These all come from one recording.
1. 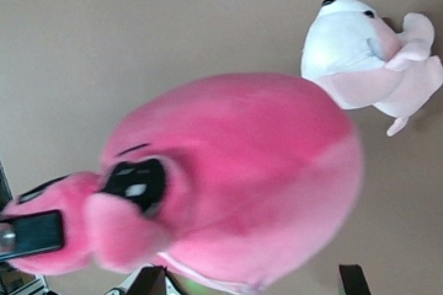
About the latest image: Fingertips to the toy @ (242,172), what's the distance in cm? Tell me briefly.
3.9 centimeters, roughly.
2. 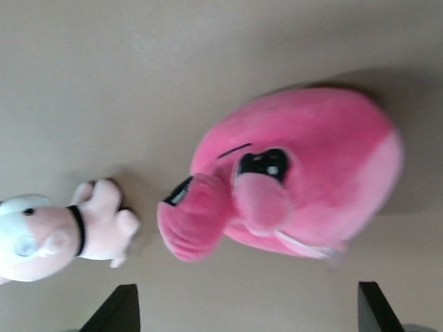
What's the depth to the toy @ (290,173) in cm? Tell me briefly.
The camera is 23.0 centimeters from the toy @ (290,173).
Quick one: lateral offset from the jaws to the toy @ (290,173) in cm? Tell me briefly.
Roughly 2.2 centimeters right.
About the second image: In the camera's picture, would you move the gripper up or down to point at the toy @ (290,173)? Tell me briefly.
Camera frame says up.
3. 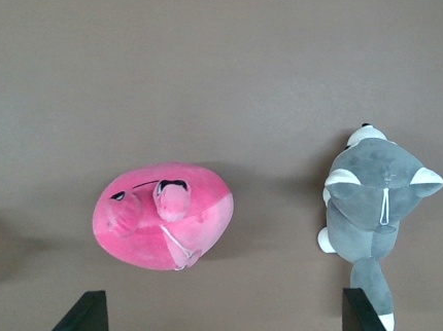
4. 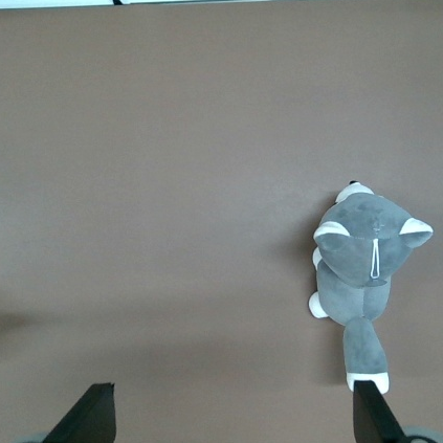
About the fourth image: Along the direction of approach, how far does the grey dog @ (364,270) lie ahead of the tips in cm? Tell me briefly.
About 31.8 centimeters, forward only.
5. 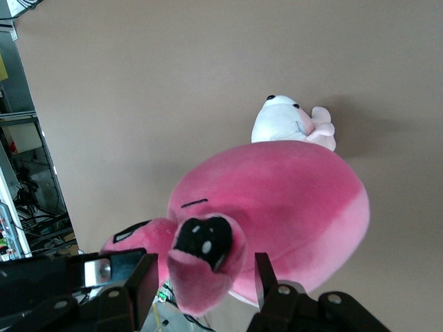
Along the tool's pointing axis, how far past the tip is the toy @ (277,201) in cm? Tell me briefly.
About 3.2 centimeters, forward only.
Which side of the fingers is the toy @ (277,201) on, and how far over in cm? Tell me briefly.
5.0 centimeters right, approximately.
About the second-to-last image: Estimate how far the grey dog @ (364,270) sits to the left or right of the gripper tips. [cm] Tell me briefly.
13.6 centimeters right.
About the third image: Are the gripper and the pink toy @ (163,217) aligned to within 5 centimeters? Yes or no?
No
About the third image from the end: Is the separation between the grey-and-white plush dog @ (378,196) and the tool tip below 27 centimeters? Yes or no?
No
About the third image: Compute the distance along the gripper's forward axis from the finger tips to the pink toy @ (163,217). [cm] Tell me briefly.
About 28.7 centimeters, forward only.
